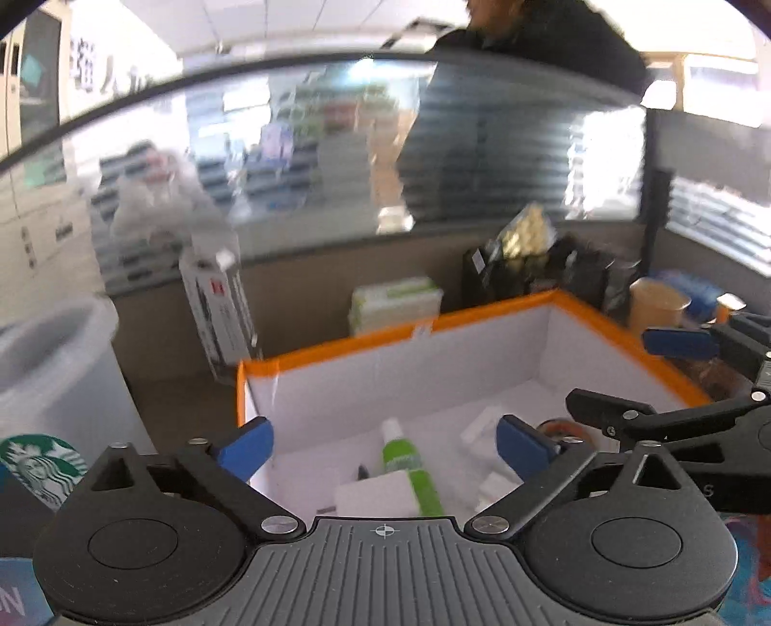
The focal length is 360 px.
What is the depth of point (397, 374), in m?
0.29
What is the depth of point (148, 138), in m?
0.27
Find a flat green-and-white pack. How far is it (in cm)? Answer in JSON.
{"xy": [395, 306], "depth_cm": 39.4}
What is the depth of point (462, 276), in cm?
40.9
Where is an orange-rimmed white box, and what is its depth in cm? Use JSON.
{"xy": [487, 318], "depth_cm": 30.1}
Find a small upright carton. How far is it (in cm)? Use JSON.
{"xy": [219, 308], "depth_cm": 32.7}
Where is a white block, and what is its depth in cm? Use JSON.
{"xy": [373, 499], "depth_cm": 22.3}
